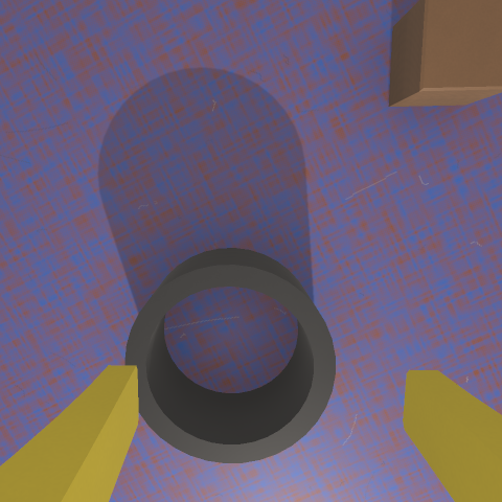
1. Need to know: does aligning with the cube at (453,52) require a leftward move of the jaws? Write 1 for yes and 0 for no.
0
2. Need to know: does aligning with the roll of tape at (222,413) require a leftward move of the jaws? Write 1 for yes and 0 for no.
1
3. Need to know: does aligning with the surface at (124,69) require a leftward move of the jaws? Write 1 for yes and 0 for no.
1
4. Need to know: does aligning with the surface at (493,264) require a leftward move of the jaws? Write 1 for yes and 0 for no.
0
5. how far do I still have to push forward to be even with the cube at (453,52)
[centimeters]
9.2 centimeters
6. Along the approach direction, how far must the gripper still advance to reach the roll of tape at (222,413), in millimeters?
109 millimeters
